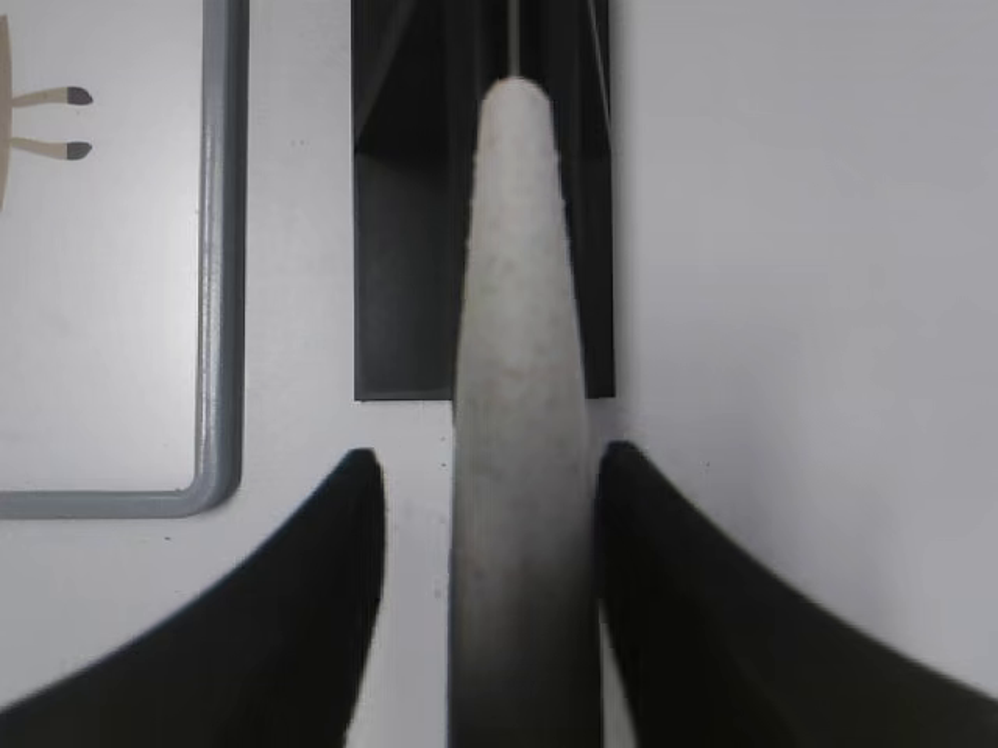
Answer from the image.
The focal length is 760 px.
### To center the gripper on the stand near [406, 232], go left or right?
Pretty sure it's left.

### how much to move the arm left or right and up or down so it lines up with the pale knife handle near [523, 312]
Correction is 0.003 metres right and 0.038 metres up.

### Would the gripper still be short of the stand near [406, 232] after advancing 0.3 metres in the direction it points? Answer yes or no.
no

